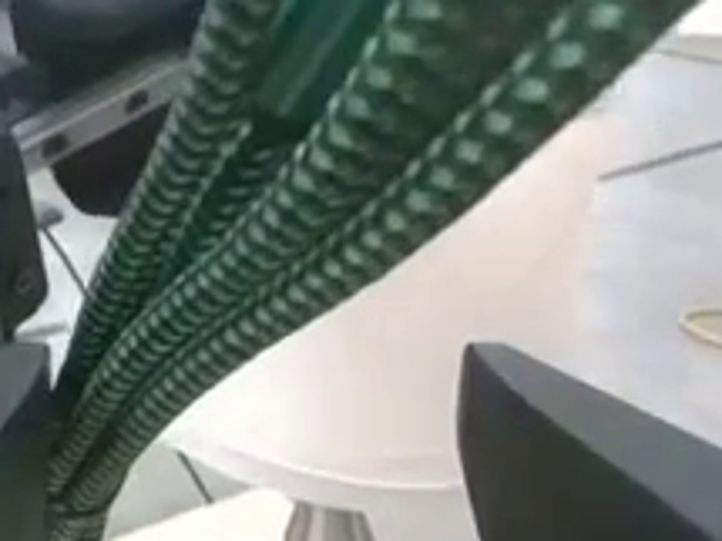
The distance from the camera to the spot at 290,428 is 54 cm.
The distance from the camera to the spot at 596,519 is 9 cm.
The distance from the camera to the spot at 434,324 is 53 cm.
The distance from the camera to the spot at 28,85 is 21 cm.
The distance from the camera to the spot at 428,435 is 54 cm.
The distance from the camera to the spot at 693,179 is 453 cm.
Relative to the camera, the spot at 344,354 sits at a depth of 53 cm.
